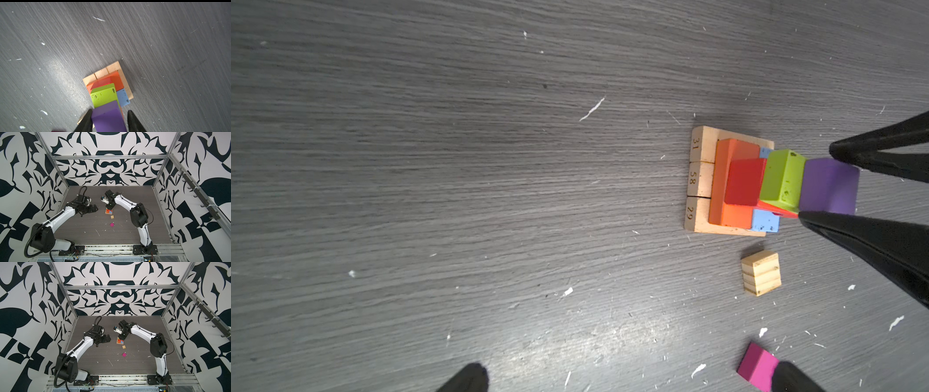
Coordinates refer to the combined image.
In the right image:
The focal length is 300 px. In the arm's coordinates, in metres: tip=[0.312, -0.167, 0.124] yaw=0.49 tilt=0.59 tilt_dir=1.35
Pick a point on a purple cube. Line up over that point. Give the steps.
Purple cube: pixel (828, 185)
Going straight down, the gripper lands at: (554, 291)
Error right in the image ≈ 0.139 m
Error up in the image ≈ 0.062 m
Image right, in the arm's axes = (cos(yaw), sin(yaw)) = (cos(0.49), sin(0.49)) = (0.882, 0.471)
Image up, in the arm's axes = (-sin(yaw), cos(yaw)) = (-0.471, 0.882)
Move = error right · image right + error up · image up = 0.139 · (0.882, 0.471) + 0.062 · (-0.471, 0.882) = (0.093, 0.120) m
Target = tip + move = (0.312, -0.167) + (0.093, 0.120) = (0.405, -0.047) m
Distance to move = √(0.093² + 0.120²) = 0.152 m
Lined up before moving (within 0.02 m)? 0.152 ≥ 0.02, so no
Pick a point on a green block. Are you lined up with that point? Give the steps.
Green block: pixel (783, 178)
Going straight down, the gripper lands at: (554, 291)
Error right in the image ≈ 0.119 m
Error up in the image ≈ 0.067 m
Image right, in the arm's axes = (cos(yaw), sin(yaw)) = (cos(0.49), sin(0.49)) = (0.882, 0.471)
Image up, in the arm's axes = (-sin(yaw), cos(yaw)) = (-0.471, 0.882)
Move = error right · image right + error up · image up = 0.119 · (0.882, 0.471) + 0.067 · (-0.471, 0.882) = (0.073, 0.115) m
Target = tip + move = (0.312, -0.167) + (0.073, 0.115) = (0.385, -0.052) m
Distance to move = √(0.073² + 0.115²) = 0.136 m
Lined up (within 0.02 m)? 0.136 ≥ 0.02, so no
